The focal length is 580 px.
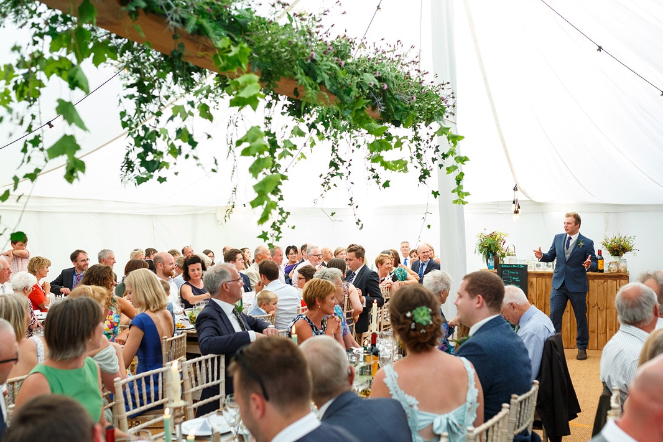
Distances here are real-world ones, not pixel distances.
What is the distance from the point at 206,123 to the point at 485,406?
6.90 metres

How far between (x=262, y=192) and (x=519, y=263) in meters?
8.23

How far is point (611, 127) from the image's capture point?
7.55 meters

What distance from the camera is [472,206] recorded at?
12297 millimetres

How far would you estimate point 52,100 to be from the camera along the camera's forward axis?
211 inches

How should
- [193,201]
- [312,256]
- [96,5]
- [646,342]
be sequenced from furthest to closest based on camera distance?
[193,201] > [312,256] > [646,342] > [96,5]

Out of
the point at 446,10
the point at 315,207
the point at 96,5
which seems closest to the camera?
the point at 96,5

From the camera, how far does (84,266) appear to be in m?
7.85

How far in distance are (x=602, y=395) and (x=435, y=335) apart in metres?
1.45

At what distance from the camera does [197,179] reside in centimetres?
1067

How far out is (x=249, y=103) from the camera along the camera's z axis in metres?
1.97

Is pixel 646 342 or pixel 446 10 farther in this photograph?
pixel 446 10

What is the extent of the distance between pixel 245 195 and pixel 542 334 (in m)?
8.53

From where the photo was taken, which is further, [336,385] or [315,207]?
[315,207]

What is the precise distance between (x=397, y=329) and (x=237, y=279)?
183 centimetres

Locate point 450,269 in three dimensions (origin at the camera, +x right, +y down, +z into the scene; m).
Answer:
(1.15, 0.46, 5.58)

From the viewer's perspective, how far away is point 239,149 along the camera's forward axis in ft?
29.6

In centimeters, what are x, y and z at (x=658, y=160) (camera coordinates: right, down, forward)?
(461, -85, 810)

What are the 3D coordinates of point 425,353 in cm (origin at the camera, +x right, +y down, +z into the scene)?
(43, 61, 267)

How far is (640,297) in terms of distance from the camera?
11.6 feet

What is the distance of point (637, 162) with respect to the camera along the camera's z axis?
8.31 metres

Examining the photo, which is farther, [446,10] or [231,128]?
[231,128]

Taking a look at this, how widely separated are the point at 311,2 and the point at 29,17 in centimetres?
505
